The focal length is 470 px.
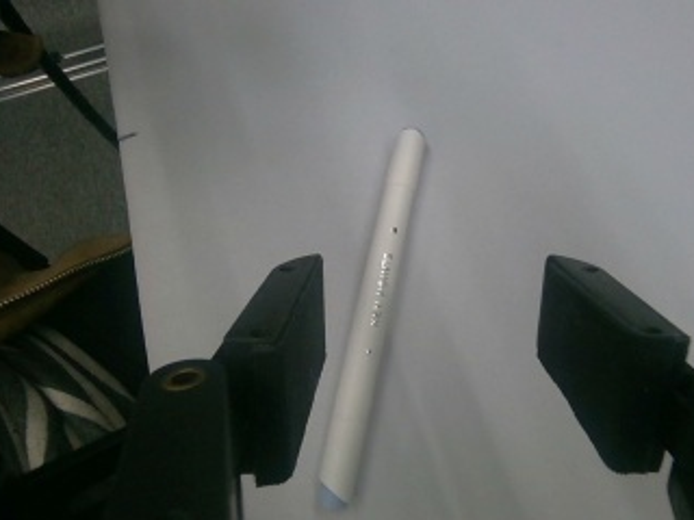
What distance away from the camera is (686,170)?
0.187 meters

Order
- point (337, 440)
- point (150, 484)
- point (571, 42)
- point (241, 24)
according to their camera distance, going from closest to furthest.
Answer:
point (150, 484) → point (337, 440) → point (571, 42) → point (241, 24)

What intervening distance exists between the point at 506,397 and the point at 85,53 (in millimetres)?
1332

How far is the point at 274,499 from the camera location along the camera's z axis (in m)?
0.167

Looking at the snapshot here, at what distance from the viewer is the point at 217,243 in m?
0.203

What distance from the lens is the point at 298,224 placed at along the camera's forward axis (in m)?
0.201

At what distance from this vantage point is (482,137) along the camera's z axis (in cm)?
20.4

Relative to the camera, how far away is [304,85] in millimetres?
224

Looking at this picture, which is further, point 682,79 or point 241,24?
point 241,24

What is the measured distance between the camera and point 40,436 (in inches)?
9.05

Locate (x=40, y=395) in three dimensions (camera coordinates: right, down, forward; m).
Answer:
(-0.149, 0.066, 0.241)

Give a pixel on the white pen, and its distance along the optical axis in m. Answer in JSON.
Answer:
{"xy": [378, 315], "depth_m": 0.175}

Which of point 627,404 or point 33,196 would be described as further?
point 33,196

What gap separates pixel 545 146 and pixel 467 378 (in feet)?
0.347

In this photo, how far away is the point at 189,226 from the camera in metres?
0.207

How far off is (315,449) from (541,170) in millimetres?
144

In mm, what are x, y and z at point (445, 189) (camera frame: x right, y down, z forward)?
(42, -30, 198)

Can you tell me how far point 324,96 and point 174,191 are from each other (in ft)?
0.263
